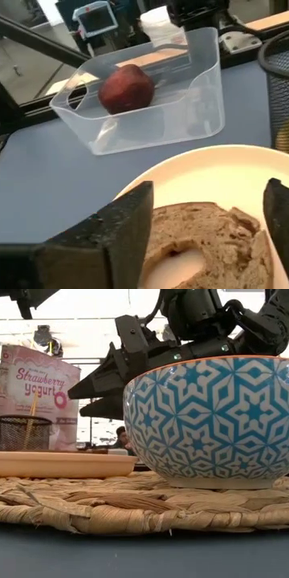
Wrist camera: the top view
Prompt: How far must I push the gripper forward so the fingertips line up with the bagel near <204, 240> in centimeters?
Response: Around 3.7 cm

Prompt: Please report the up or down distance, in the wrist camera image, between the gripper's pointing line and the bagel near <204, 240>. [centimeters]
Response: Down by 5.8 cm

